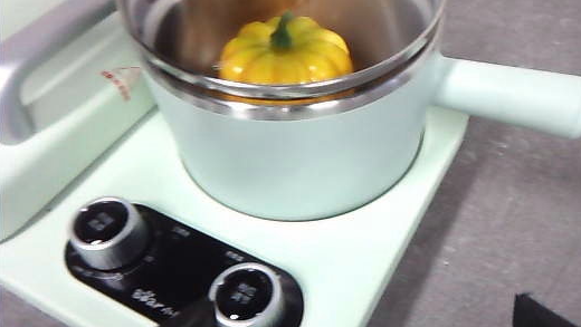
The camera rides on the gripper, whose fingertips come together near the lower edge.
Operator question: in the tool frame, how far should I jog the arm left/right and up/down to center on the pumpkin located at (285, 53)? Left 0.045 meters, up 0.042 meters
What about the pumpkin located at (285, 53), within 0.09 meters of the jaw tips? Nope
